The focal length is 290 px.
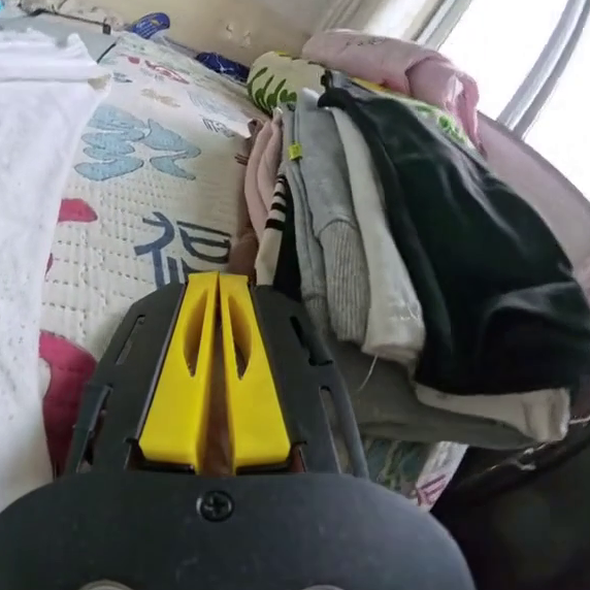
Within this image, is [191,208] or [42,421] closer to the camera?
[42,421]

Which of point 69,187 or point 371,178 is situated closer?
point 69,187

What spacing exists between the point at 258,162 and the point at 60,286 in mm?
298

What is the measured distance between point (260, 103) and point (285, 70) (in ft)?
0.645

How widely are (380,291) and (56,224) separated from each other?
198 millimetres

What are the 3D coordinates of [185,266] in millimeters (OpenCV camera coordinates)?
(-75, -20, 191)

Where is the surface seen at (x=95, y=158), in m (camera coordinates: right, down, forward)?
(-0.172, -0.124, 0.200)

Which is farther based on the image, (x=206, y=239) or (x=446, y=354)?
(x=206, y=239)

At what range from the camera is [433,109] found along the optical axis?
0.695 meters

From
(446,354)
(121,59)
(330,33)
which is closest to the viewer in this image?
(446,354)

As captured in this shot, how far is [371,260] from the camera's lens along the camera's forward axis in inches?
6.80

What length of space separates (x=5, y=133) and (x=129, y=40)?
5.048 feet

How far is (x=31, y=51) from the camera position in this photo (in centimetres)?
22.7

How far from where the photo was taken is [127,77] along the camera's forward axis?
1.320ft

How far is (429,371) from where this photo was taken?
0.508 feet

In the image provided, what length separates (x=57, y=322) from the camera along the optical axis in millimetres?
108

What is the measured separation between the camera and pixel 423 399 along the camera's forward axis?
0.191m

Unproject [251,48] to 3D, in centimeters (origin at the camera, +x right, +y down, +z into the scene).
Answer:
(-24.0, -206.3, 192.5)

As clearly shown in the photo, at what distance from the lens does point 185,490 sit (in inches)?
1.86

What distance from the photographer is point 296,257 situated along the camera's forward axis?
0.211m

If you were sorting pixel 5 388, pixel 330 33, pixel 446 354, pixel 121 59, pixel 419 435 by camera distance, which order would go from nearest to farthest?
pixel 5 388 → pixel 446 354 → pixel 419 435 → pixel 121 59 → pixel 330 33

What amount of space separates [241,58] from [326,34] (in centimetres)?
123.8

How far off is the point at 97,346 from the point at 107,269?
0.169 feet
